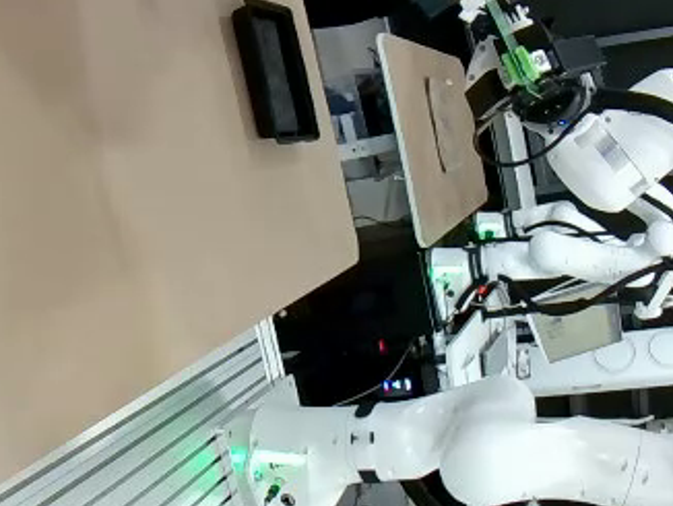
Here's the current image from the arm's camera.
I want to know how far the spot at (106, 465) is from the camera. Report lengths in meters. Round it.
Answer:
~0.77 m
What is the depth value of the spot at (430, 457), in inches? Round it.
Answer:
~38 in
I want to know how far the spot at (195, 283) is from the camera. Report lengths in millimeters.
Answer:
~731 mm
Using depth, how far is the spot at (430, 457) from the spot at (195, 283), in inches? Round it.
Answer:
~17 in
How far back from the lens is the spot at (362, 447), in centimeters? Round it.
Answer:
~99 cm
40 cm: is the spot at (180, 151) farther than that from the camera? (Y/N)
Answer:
Y
